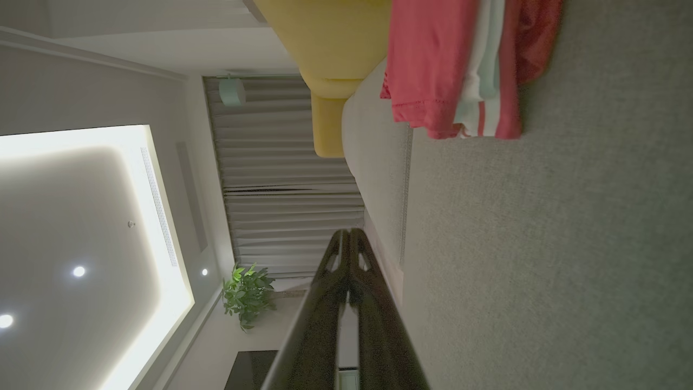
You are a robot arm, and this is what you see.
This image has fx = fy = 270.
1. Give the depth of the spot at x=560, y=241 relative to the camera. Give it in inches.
It's about 5.2 inches away.
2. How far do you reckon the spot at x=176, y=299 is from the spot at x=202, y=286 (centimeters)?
Just about 69.9 centimeters.
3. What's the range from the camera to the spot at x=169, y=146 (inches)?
Roughly 121.6 inches.
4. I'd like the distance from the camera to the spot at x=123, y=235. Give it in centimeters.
Roughly 243.0 centimeters from the viewpoint.
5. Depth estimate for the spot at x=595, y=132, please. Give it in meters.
Approximately 0.113 meters.
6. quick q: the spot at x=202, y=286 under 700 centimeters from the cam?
yes
